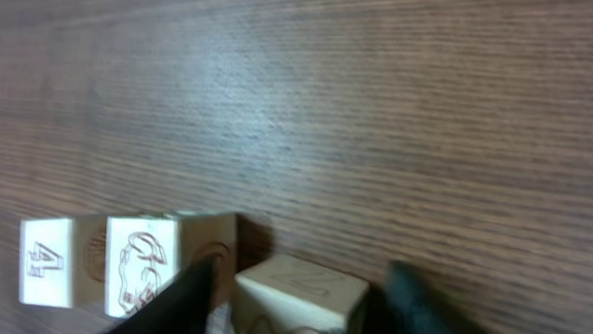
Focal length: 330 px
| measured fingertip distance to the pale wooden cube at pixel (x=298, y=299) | 16 millimeters |
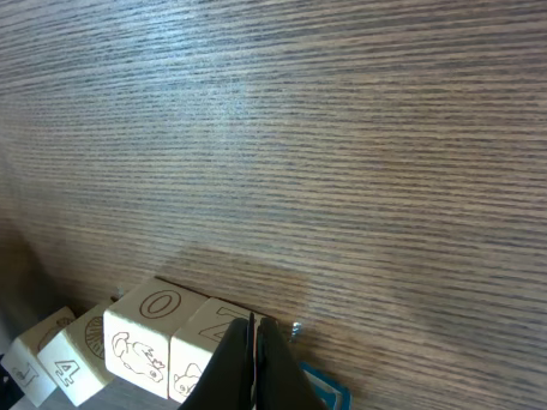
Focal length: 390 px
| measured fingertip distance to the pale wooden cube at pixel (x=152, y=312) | 65 millimeters |
